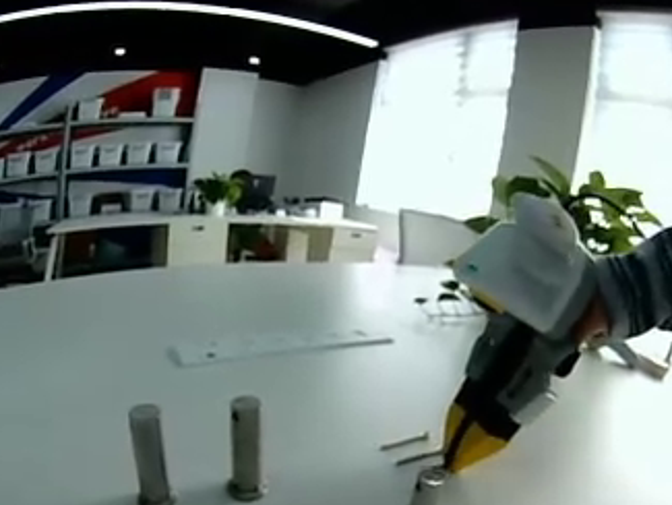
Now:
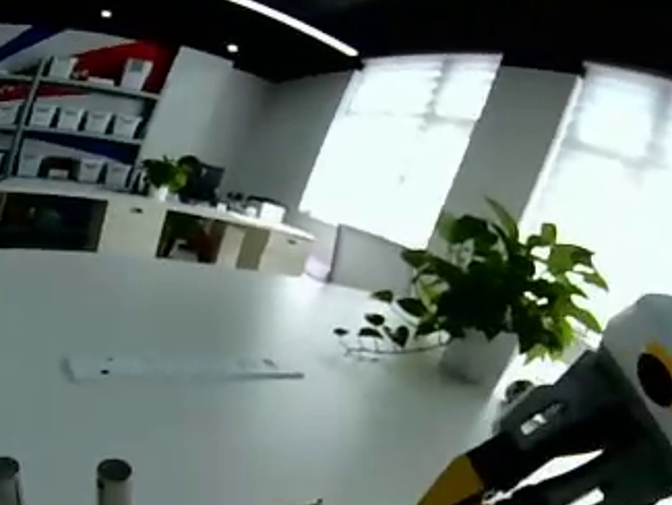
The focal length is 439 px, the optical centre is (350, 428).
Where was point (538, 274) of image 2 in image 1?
[594, 222]
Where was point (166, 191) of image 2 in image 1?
[223, 206]
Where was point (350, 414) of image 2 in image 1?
[442, 367]
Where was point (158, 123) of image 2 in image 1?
[199, 144]
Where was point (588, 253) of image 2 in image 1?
[637, 194]
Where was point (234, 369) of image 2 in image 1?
[328, 341]
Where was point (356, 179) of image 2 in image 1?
[406, 164]
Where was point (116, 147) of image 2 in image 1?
[164, 174]
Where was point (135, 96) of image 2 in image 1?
[170, 123]
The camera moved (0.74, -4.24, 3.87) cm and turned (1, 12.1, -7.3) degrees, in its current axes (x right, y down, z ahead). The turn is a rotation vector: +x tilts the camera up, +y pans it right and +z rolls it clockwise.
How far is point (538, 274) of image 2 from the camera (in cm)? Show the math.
Match in image 1: (594, 222)
Lens distortion: too large to triangulate
Depth by eye ≈ 75.7 cm
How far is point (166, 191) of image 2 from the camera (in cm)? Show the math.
Match in image 1: (223, 206)
Lens distortion: too large to triangulate
Depth by eye ≈ 268.4 cm
